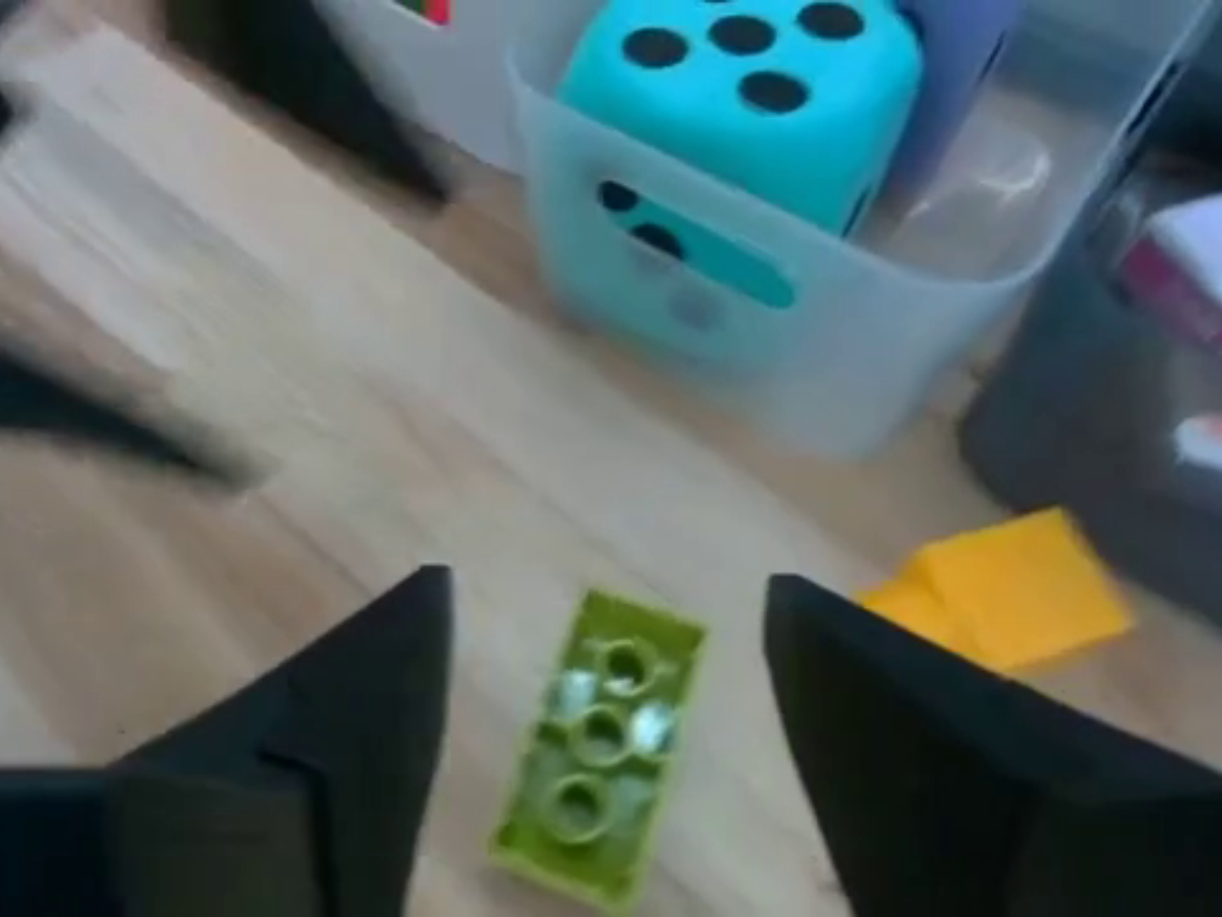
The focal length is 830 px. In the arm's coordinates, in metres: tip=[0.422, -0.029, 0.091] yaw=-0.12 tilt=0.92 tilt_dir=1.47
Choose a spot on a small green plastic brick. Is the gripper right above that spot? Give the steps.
Small green plastic brick: at (599, 742)
Where the gripper would land: (595, 754)
Offset right in the picture ≈ 0.001 m
Offset up in the picture ≈ 0.003 m
Picture right, in the arm's axes = (cos(yaw), sin(yaw)) = (cos(-0.12), sin(-0.12)) = (0.993, -0.120)
Picture up, in the arm's axes = (-sin(yaw), cos(yaw)) = (0.120, 0.993)
Move = offset right × picture right + offset up × picture up = 0.001 × (0.993, -0.120) + 0.003 × (0.120, 0.993) = (0.001, 0.003) m
Goal = tip + move = (0.422, -0.029) + (0.001, 0.003) = (0.423, -0.026) m
Distance to move = √(0.001² + 0.003²) = 0.003 m
Lined up (within 0.02 m)? 0.003 < 0.02, so yes
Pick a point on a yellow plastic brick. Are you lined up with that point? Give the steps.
Yellow plastic brick: at (1001, 592)
Where the gripper would land: (595, 754)
Offset right in the picture ≈ 0.094 m
Offset up in the picture ≈ 0.034 m
Picture right, in the arm's axes = (cos(yaw), sin(yaw)) = (cos(-0.12), sin(-0.12)) = (0.993, -0.120)
Picture up, in the arm's axes = (-sin(yaw), cos(yaw)) = (0.120, 0.993)
Move = offset right × picture right + offset up × picture up = 0.094 × (0.993, -0.120) + 0.034 × (0.120, 0.993) = (0.097, 0.022) m
Goal = tip + move = (0.422, -0.029) + (0.097, 0.022) = (0.519, -0.007) m
Distance to move = √(0.097² + 0.022²) = 0.099 m
Lined up (within 0.02 m)? 0.099 ≥ 0.02, so no
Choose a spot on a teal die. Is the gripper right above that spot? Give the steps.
Teal die: at (742, 103)
Where the gripper would land: (595, 754)
Offset right in the picture ≈ 0.037 m
Offset up in the picture ≈ 0.133 m
Picture right, in the arm's axes = (cos(yaw), sin(yaw)) = (cos(-0.12), sin(-0.12)) = (0.993, -0.120)
Picture up, in the arm's axes = (-sin(yaw), cos(yaw)) = (0.120, 0.993)
Move = offset right × picture right + offset up × picture up = 0.037 × (0.993, -0.120) + 0.133 × (0.120, 0.993) = (0.053, 0.128) m
Goal = tip + move = (0.422, -0.029) + (0.053, 0.128) = (0.475, 0.099) m
Distance to move = √(0.053² + 0.128²) = 0.139 m
Lined up (within 0.02 m)? 0.139 ≥ 0.02, so no
